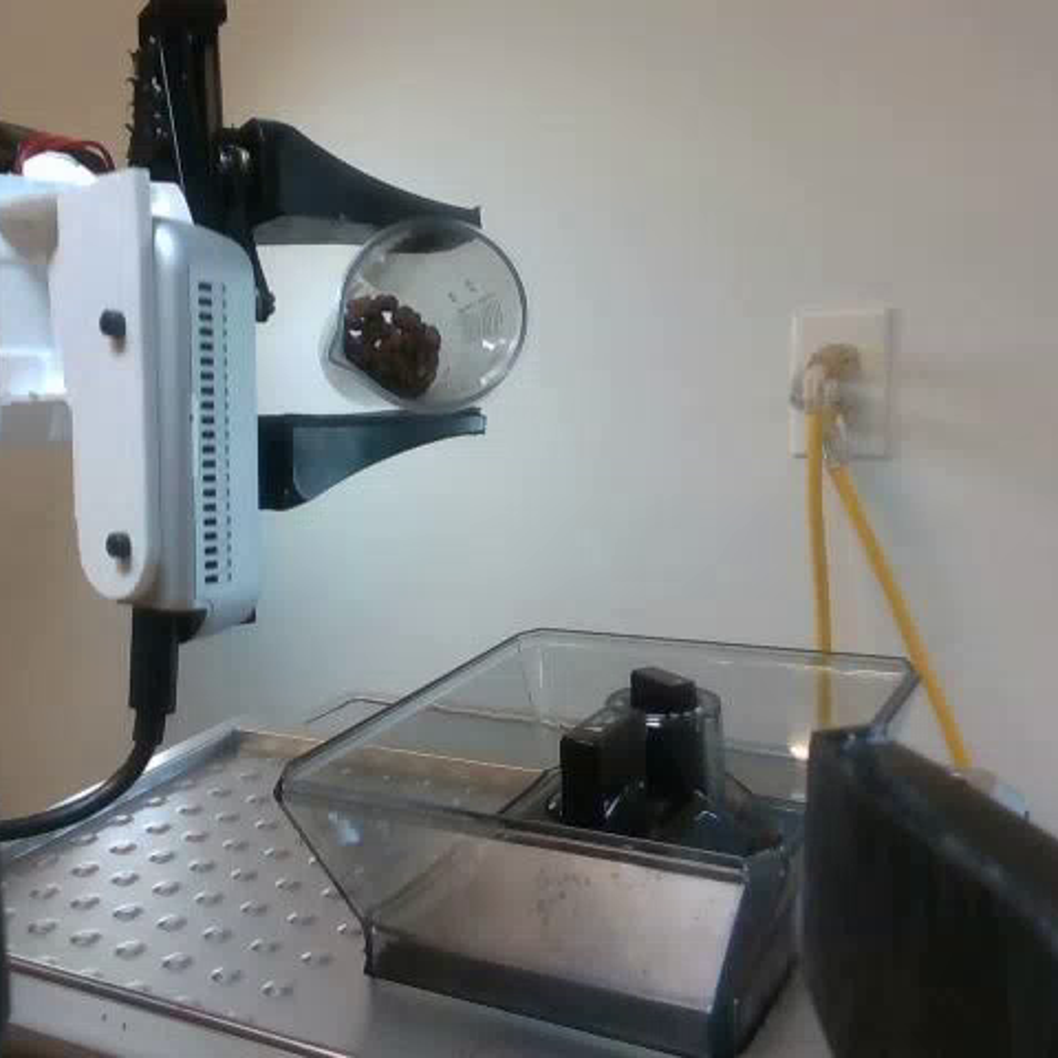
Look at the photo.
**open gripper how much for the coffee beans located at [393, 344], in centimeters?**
3.0 centimeters

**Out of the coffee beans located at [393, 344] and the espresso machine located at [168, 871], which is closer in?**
the coffee beans

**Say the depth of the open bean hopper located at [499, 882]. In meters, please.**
0.337 meters

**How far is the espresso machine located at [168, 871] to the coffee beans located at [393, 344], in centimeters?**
19.3 centimeters

